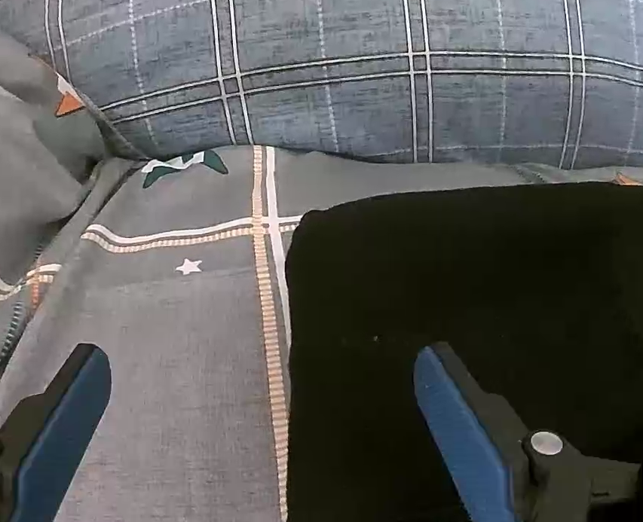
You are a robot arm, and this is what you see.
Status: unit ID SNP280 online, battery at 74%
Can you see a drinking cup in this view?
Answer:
No, there's no cup.
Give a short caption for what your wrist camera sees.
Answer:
Black item on patterned grey fabric
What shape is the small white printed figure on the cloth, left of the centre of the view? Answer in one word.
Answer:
Star
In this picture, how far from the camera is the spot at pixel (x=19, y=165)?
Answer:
271 mm
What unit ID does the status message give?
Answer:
SNP280
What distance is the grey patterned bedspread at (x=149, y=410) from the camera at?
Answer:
189 mm
